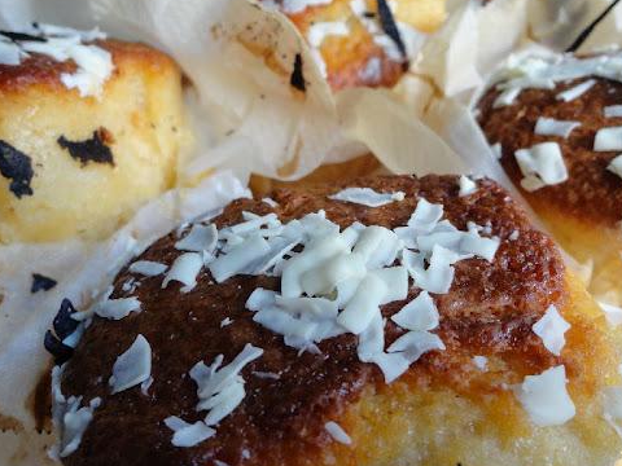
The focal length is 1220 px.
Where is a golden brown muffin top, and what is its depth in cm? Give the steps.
Location: (280, 374)
Endpoints: (66, 464), (544, 238)
Span in the image = sqrt((544 - 66)**2 + (464 - 238)**2) = 529 px
True span ~ 6.3 cm
Distance = focal length * true span / span in the image = 1220 * 6.3 / 529 = 14.5 cm
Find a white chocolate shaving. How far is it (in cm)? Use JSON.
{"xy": [547, 398], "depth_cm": 14.2}
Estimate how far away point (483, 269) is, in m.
0.16
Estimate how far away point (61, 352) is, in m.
0.17
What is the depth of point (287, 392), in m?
0.14
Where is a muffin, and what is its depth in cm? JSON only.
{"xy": [342, 394], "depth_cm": 14.1}
